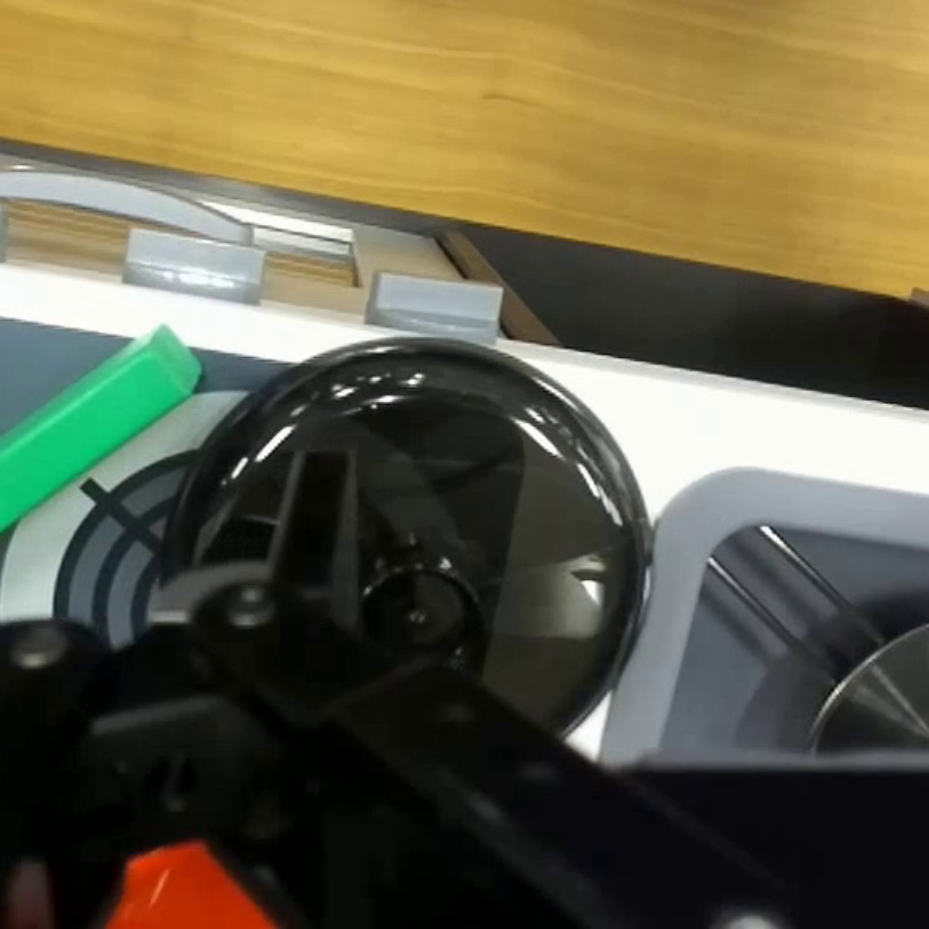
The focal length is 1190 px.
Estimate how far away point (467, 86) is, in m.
0.797
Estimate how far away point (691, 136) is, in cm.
81.8
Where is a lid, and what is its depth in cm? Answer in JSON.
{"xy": [501, 521], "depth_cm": 29.5}
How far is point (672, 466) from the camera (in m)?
0.307
